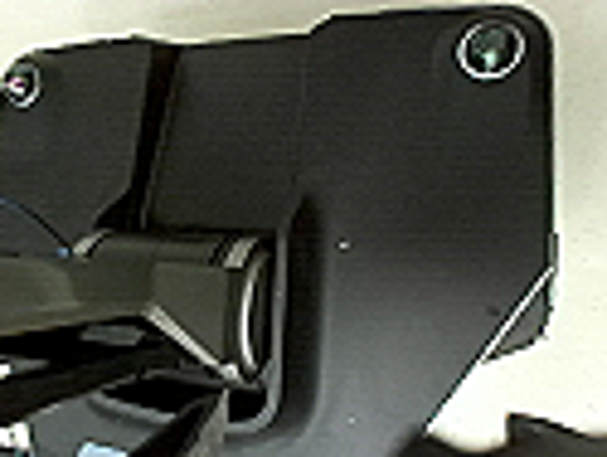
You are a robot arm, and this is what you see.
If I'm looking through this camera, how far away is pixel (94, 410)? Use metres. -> 0.43 m
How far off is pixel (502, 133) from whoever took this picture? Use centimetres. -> 39 cm
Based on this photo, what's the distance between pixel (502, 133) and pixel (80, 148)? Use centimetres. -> 46 cm
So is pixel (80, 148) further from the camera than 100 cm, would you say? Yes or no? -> no
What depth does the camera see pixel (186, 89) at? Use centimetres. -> 53 cm
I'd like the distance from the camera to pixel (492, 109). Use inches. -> 16 in
